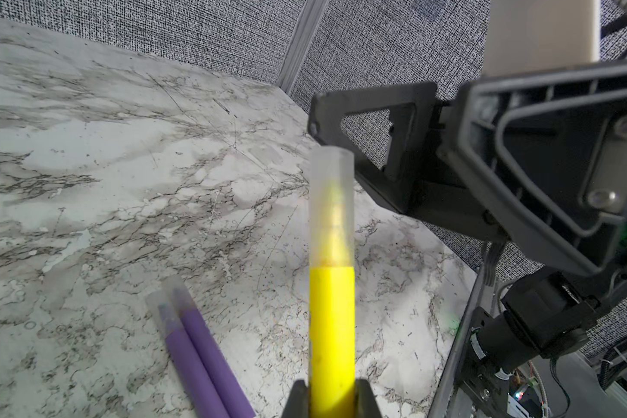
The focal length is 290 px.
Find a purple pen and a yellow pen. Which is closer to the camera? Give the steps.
Purple pen: pixel (213, 416), depth ≈ 19.0 cm
Yellow pen: pixel (331, 180), depth ≈ 8.9 cm
Compare the depths: 8.9 < 19.0
Closer: yellow pen
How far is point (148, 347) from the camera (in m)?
0.209
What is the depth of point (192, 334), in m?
0.222
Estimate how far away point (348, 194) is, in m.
0.091
